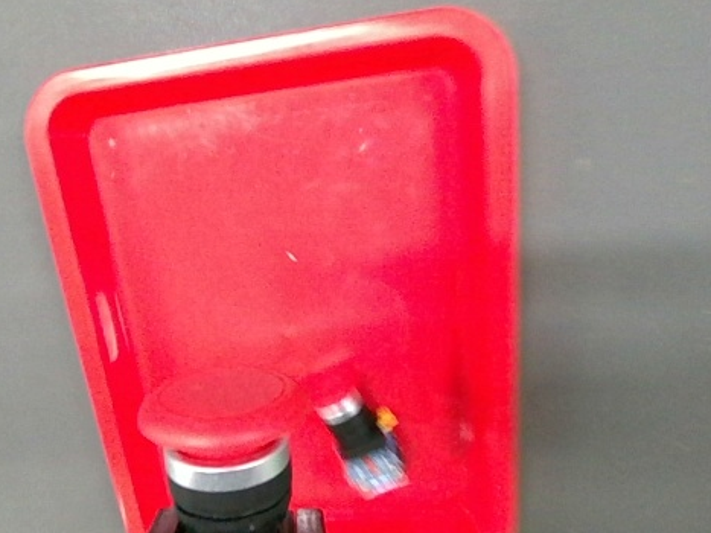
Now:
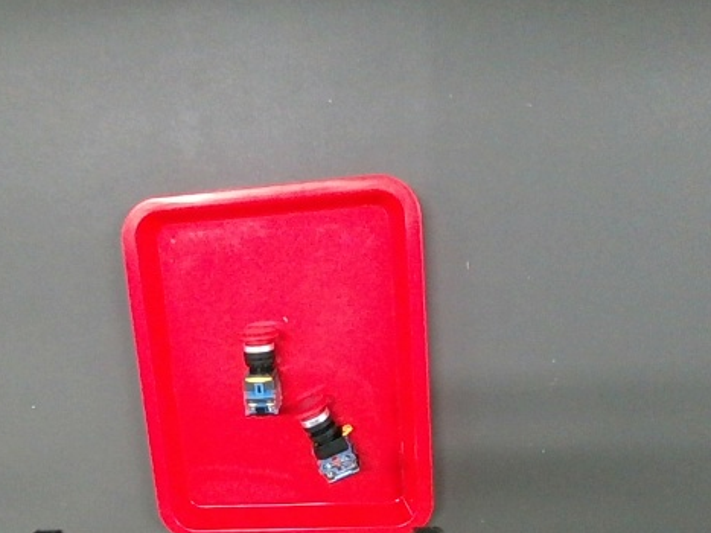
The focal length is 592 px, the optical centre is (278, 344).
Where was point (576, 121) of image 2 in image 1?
out of view
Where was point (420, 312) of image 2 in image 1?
[507, 244]
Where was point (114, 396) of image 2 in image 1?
[54, 376]
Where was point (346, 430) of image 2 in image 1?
[386, 423]
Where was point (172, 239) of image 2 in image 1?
[111, 140]
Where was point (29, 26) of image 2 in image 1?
out of view
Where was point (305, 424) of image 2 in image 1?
[325, 416]
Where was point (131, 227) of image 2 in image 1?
[40, 123]
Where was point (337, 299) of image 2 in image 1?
[370, 225]
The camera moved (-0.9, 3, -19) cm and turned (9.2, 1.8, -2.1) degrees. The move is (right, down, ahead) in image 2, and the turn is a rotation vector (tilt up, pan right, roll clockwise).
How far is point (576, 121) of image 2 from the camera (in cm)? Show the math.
Same point in image 1: out of view, so can't triangulate
Depth by eye: about 49.4 cm
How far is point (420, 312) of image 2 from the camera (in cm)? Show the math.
Same point in image 1: (507, 244)
Lens distortion: small
Without the rotation = (507, 244) rotated by (-9.2, -1.8, 2.1) degrees = (485, 348)
Parallax in x = 485 - 420 = 65 px
Pixels from centre = 485 - 278 = 207 px
Depth = (focal length * move right - pixels from centre * move ahead) / parallax = (592 * (-0.9) - 207 * (-19)) / 65 = (-532.8 - (-3933)) / 65 = 3400.2 / 65 = 52.3 cm
